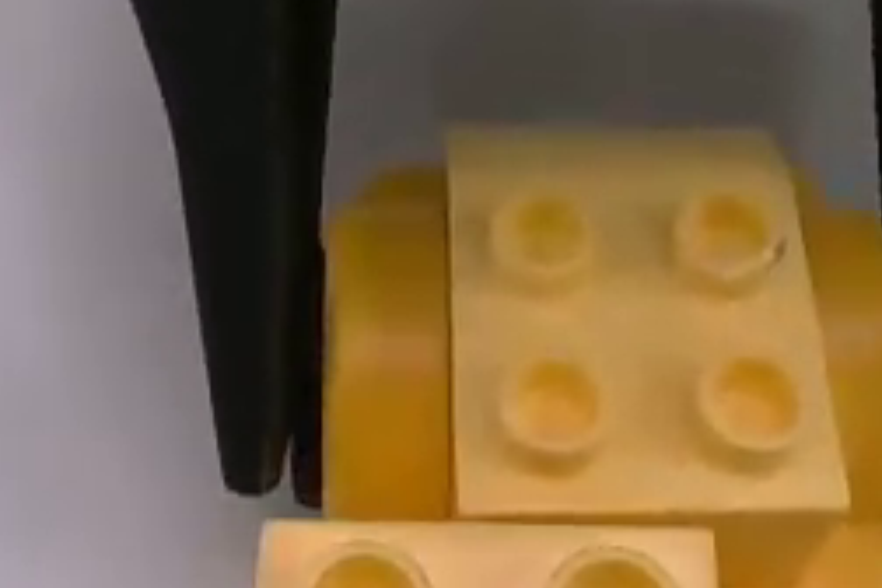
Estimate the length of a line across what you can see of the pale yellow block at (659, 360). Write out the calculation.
Actual span ≈ 3.1 cm
Edge pixels: (453, 360), (824, 360)
Apparent span = 824 − 453 = 371 px
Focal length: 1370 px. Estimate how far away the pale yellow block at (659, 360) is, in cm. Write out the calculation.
Distance from the camera = focal length × actual span ÷ apparent span = 1370 × 3.1 ÷ 371 = 11.4 cm
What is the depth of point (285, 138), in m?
0.114
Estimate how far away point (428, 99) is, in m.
0.181
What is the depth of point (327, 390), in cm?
11.7
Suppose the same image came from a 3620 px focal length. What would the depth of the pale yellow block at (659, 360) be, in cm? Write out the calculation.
Distance from the camera = focal length × actual span ÷ apparent span = 3620 × 3.1 ÷ 371 = 30.2 cm
